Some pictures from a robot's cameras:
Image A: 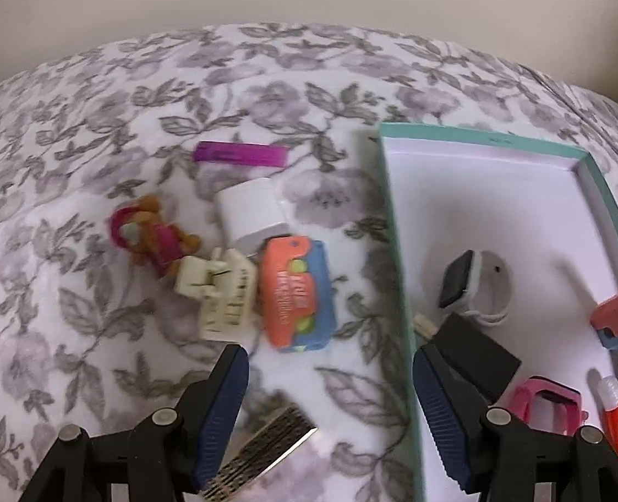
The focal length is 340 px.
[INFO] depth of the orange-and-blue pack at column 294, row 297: 0.19 metres
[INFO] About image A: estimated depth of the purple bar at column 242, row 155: 0.26 metres
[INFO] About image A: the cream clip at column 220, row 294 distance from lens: 0.17 metres
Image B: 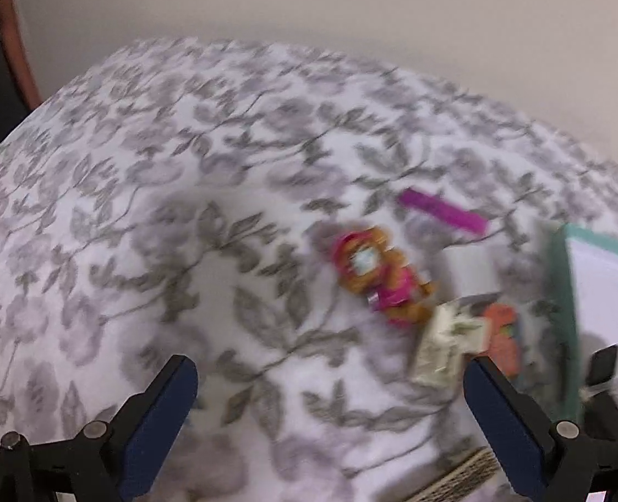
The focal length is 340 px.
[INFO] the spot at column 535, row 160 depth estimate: 0.33 metres
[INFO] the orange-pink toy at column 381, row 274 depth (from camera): 0.22 metres
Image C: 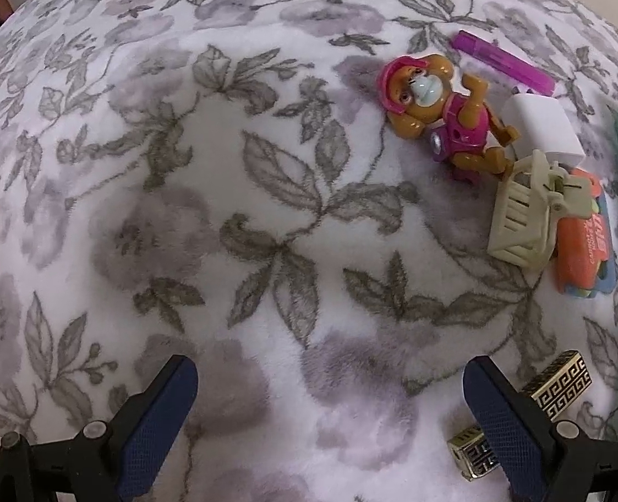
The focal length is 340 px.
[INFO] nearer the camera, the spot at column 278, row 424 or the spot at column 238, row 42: The spot at column 278, row 424
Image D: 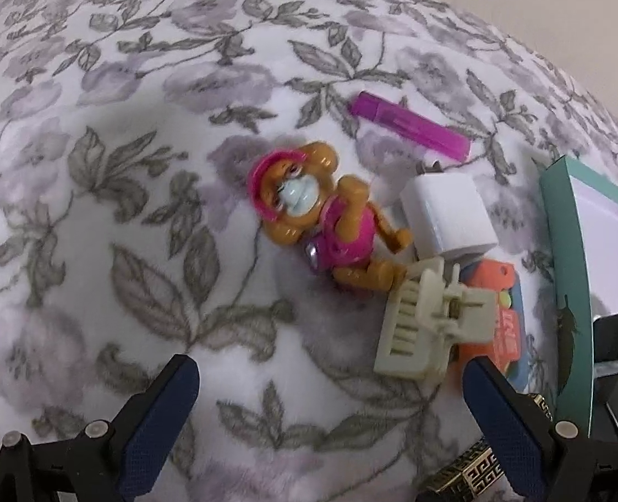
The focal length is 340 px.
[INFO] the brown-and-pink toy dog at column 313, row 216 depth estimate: 0.14 metres
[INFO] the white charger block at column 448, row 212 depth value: 0.15 metres
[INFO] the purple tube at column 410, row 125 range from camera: 0.19 metres
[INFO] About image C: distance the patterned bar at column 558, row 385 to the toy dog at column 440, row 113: 0.14 metres
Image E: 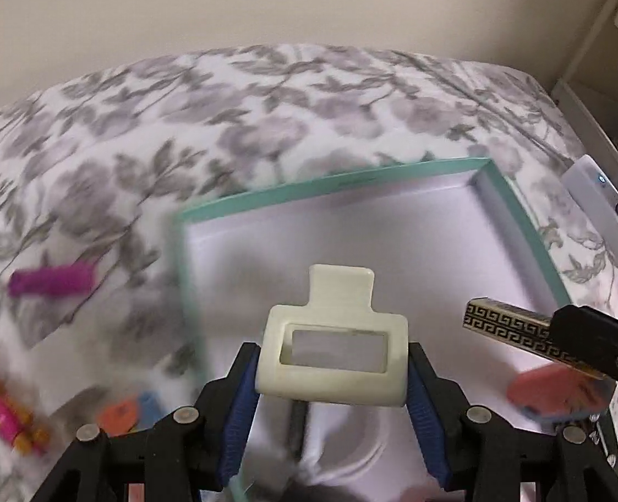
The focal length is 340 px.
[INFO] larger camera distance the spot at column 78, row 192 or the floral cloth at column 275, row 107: The floral cloth at column 275, row 107
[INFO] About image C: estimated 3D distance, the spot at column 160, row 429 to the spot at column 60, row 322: 0.11 metres
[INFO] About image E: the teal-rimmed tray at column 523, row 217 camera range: 0.21 metres
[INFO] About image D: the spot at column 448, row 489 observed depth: 0.11 metres
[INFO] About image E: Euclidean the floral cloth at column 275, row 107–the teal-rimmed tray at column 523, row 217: 0.22 metres
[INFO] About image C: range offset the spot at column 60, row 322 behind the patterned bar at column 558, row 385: 0.03 metres
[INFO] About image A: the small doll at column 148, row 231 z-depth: 0.20 metres
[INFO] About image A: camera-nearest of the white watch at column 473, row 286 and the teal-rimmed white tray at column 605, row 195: The white watch
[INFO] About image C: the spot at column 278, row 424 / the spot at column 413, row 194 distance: 0.12 metres
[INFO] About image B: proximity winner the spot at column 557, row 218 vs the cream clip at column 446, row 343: The cream clip at column 446, row 343
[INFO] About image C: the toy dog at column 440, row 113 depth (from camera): 0.14 metres
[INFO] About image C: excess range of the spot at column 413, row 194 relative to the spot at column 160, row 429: 0.08 metres
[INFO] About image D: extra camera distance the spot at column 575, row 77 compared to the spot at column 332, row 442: 0.18 metres
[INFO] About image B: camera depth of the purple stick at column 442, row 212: 0.27 metres
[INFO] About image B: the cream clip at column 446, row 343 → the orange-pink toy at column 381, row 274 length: 0.06 metres
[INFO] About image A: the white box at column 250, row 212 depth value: 0.22 metres
